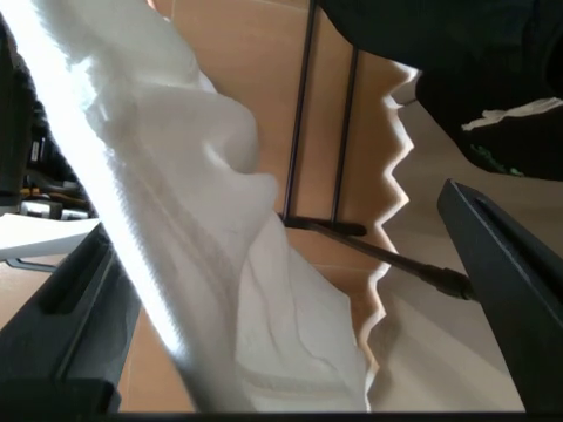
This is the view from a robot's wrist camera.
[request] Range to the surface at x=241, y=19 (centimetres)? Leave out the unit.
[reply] 113.3
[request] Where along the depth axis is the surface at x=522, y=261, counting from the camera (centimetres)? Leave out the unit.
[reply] 9.6
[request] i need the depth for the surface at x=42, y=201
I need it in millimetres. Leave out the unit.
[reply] 1013
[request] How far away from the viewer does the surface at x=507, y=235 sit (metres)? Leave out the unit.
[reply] 0.107
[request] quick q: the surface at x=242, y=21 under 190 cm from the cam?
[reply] yes
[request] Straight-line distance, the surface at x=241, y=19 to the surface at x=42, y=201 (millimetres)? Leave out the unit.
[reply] 771
